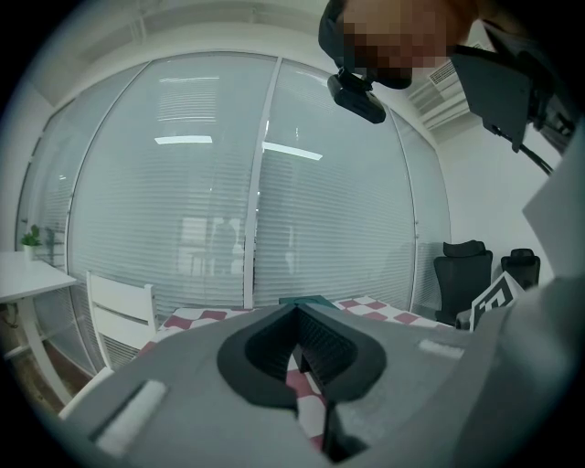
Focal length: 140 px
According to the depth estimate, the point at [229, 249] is 45 centimetres from the camera.
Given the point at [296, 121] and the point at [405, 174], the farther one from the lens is the point at [405, 174].
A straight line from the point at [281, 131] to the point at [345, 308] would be 79 centimetres long.
